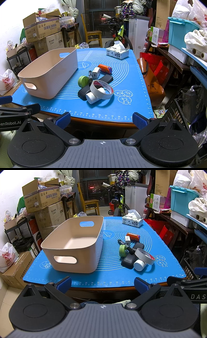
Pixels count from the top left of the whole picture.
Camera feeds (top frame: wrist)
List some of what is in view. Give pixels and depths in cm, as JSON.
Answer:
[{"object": "empty beige bin", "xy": [49, 73], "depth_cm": 28.5}, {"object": "white bottle", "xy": [93, 97], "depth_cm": 30.2}, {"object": "white charger", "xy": [96, 74], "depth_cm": 42.1}, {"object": "green disc", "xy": [83, 81], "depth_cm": 36.0}, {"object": "tissue pack", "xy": [117, 52], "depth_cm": 57.1}, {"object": "tape roll", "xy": [102, 91], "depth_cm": 31.6}]

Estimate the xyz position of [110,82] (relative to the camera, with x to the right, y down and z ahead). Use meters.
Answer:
(0.033, -0.035, 0.408)

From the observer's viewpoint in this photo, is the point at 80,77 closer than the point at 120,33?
Yes

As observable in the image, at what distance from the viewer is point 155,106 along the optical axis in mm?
822

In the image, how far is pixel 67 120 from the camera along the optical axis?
0.380 feet

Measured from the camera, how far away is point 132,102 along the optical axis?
1.052 feet

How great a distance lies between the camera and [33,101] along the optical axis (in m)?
0.335

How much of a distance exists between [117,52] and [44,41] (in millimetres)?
952

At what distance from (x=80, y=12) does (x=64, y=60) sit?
220.2 cm

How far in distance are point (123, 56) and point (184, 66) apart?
49.0 cm

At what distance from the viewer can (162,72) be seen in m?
0.823

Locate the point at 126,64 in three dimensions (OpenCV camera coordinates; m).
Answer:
(0.135, -0.153, 0.533)

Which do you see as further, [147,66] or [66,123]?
[147,66]

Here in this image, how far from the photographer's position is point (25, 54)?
0.918 metres

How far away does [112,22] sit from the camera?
1245 millimetres

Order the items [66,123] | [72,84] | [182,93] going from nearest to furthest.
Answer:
[66,123], [72,84], [182,93]

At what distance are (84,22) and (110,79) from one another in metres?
2.488

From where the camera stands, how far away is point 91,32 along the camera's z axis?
1.918 metres
